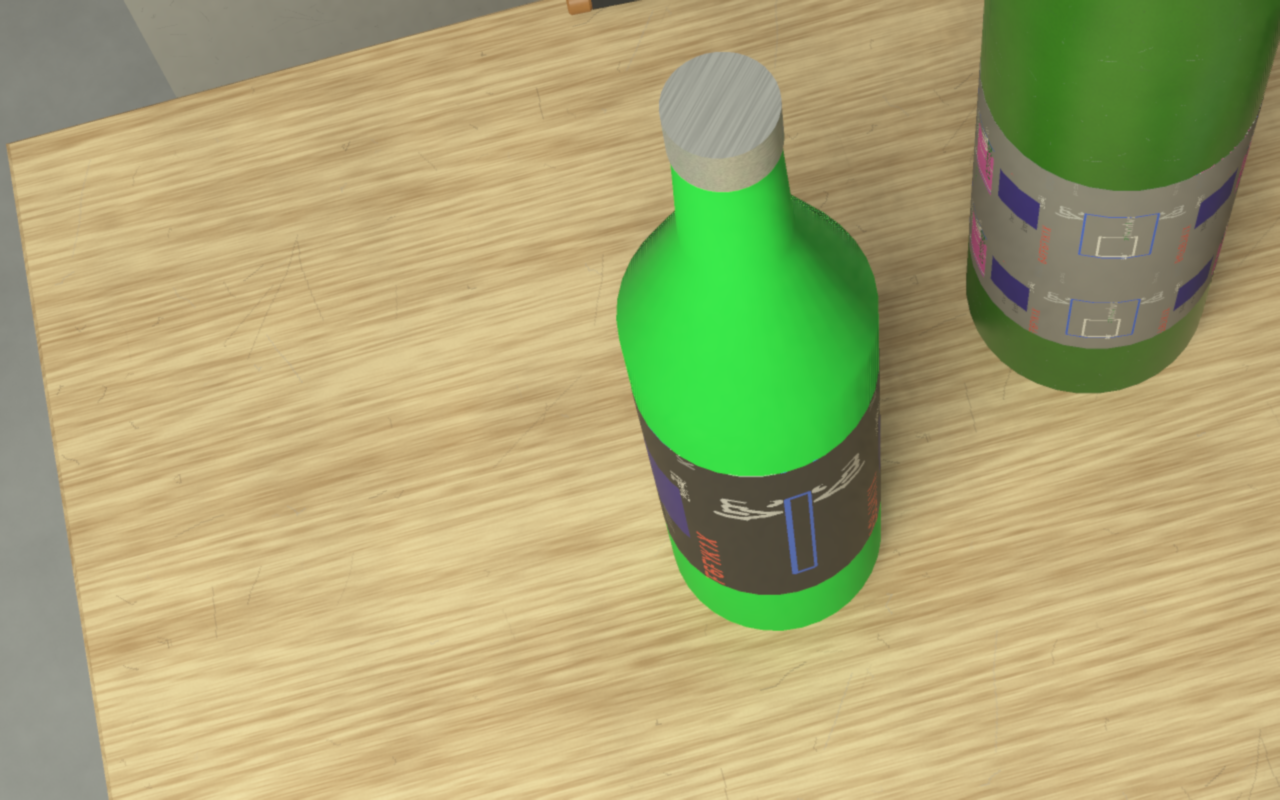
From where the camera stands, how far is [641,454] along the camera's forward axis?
0.859 m

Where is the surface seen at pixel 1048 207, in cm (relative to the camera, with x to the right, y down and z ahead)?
(12.9, -6.1, 73.4)

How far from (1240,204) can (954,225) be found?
107 mm

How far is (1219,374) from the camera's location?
0.849 metres

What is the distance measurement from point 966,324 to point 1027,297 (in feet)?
0.231

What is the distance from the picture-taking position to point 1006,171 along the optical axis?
29.06 inches

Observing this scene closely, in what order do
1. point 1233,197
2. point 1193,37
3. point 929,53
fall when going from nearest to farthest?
point 1193,37
point 1233,197
point 929,53

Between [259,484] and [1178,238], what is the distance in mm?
348

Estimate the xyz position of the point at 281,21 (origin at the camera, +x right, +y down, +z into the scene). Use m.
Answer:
(-0.222, -0.235, 1.445)

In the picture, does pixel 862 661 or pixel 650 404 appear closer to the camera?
pixel 650 404

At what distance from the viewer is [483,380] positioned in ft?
2.880

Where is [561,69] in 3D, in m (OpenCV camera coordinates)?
(-0.031, -0.132, 0.929)

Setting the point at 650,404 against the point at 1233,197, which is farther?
the point at 1233,197

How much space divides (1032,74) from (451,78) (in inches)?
12.65

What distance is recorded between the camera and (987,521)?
32.91 inches

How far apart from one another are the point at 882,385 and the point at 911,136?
10.6 cm

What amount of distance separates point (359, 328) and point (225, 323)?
0.174ft

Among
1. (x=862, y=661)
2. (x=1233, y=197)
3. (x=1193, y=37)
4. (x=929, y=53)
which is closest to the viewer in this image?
(x=1193, y=37)

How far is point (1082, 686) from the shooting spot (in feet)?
2.652

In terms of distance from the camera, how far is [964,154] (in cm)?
89.6

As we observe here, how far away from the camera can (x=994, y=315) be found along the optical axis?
0.834 metres

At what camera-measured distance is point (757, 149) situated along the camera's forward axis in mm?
563

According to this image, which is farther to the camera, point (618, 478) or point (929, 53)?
point (929, 53)
